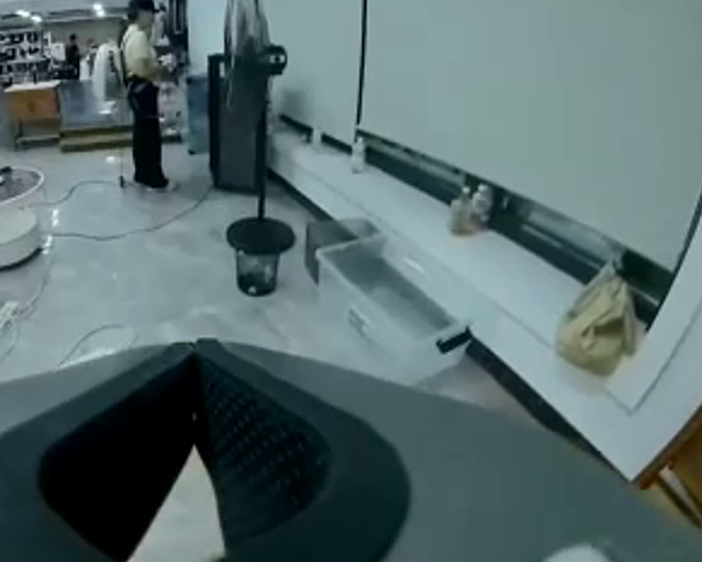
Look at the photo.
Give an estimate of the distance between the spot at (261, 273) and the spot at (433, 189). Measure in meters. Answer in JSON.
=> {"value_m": 1.00}
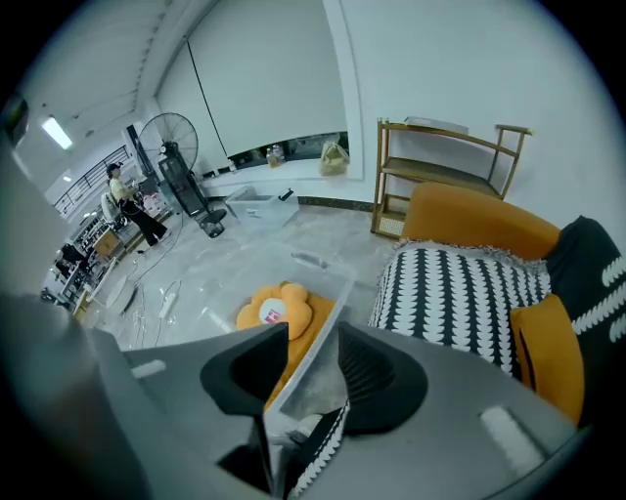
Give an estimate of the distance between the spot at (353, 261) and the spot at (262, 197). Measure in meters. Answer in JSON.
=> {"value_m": 1.32}
